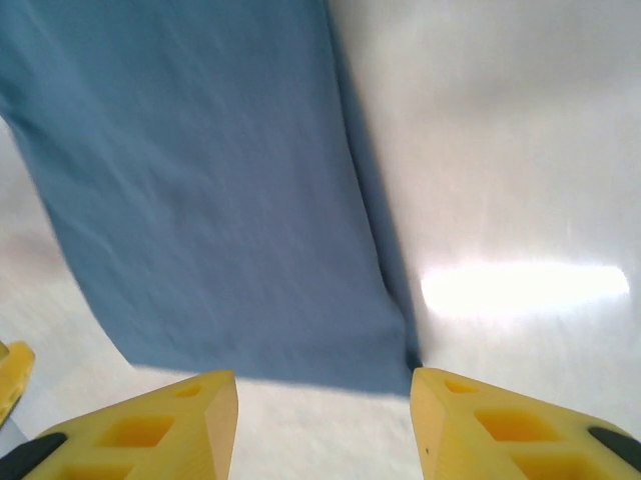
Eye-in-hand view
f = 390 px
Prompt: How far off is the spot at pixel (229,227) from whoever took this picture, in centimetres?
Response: 19.9 cm

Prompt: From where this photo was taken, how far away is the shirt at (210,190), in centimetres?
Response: 19.3 cm

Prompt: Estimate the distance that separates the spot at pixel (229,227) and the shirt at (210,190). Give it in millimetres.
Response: 21 mm

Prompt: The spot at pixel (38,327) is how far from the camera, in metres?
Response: 0.380 m

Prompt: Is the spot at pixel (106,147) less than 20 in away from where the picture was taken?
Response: yep

